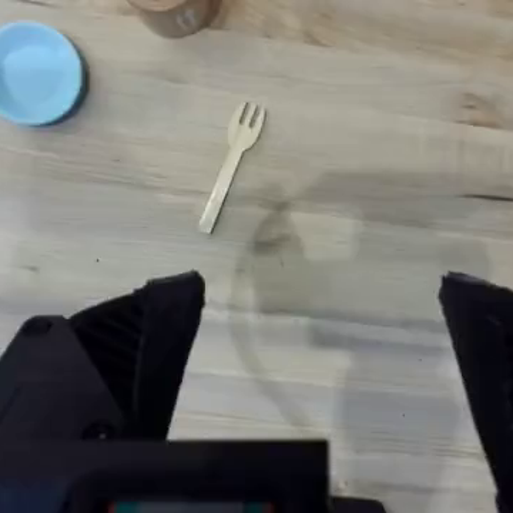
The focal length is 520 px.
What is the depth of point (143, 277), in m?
0.434
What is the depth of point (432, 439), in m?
0.460
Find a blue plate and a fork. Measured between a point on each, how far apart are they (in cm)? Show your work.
Blue plate: pixel (30, 63), depth ≈ 41.1 cm
Fork: pixel (245, 127), depth ≈ 42.5 cm
Gap in the image plane ≈ 17.4 cm
Depth gap = 42.5 - 41.1 = 1.4 cm
Total distance = √(gap in the image plane² + depth gap²) = √(17.4² + 1.4²) = 17.5 cm
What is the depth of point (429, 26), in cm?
43.1
